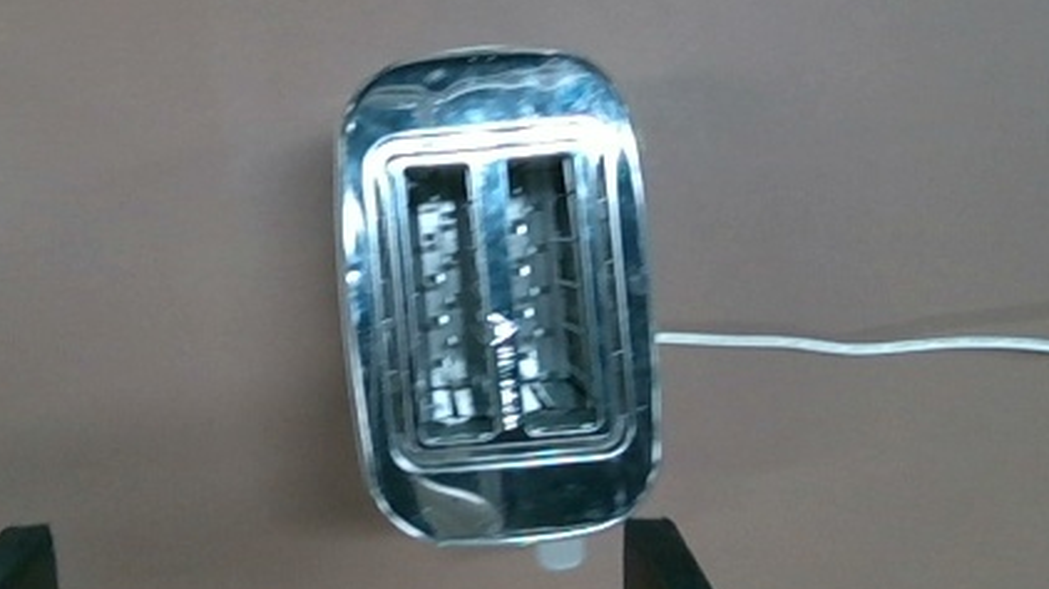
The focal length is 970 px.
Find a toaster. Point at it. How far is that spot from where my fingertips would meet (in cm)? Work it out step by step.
Where the fingertips would meet: pixel (340, 538), depth ≈ 16.4 cm
Toaster: pixel (498, 299), depth ≈ 48.8 cm
Forward = object depth - fingertip depth = 48.8 - 16.4 = 32.4 cm
Right of the fingertips ≈ 5.9 cm
Down from the fingertips ≈ -0.3 cm
Total distance = √(forward² + right² + down²) = √(32.4² + 5.9² + (-0.3)²) = 32.9 cm
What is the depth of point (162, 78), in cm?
67.1
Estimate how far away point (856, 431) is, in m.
0.653
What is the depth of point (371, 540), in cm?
65.5
